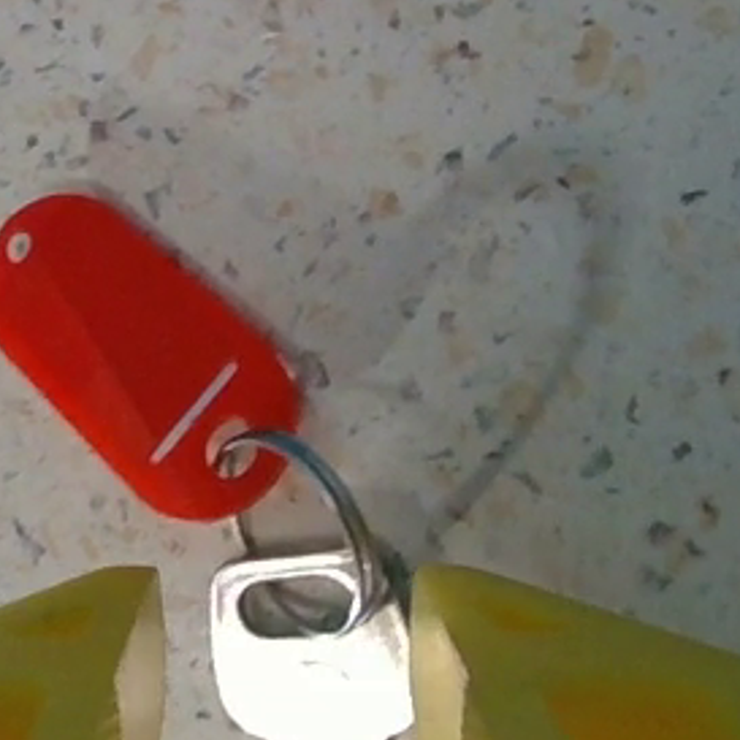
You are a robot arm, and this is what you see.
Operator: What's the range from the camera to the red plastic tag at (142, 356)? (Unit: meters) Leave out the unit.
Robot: 0.121
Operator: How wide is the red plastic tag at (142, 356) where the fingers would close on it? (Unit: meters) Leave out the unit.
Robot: 0.023
